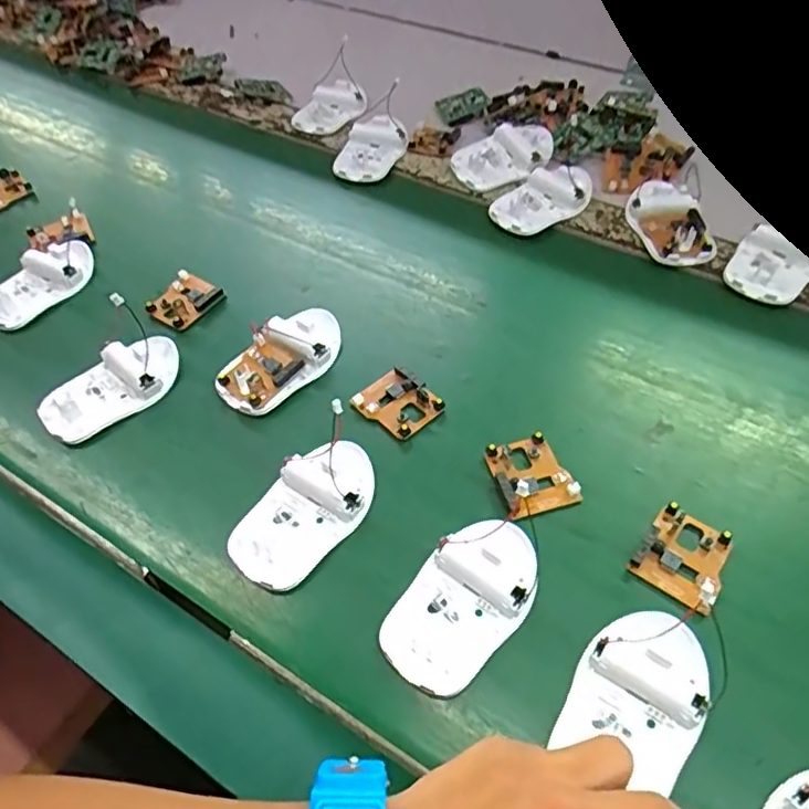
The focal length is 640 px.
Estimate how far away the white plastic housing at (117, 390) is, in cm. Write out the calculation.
Edges: (40, 422), (178, 349)
Real size ≈ 10.8 cm
Size in the image = √((178 - 40)² + (422 - 349)²) = 156 px
Depth = focal length · real size / size in the image = 640 · 10.8 / 156 = 44.3 cm
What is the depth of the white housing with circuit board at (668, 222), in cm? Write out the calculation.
Edges: (626, 222), (706, 222)
Real size ≈ 6.4 cm
Size in the image = 706 - 626 = 80 px
Depth = focal length · real size / size in the image = 640 · 6.4 / 80 = 51.2 cm
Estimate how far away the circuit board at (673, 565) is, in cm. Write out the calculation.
Edges: (635, 551), (719, 597)
Real size ≈ 5.3 cm
Size in the image = √((719 - 635)² + (597 - 551)²) = 96 px
Depth = focal length · real size / size in the image = 640 · 5.3 / 96 = 35.3 cm
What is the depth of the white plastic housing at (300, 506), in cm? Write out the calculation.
Edges: (364, 450), (242, 573)
Real size ≈ 10.2 cm
Size in the image = √((364 - 242)² + (573 - 450)²) = 173 px
Depth = focal length · real size / size in the image = 640 · 10.2 / 173 = 37.7 cm
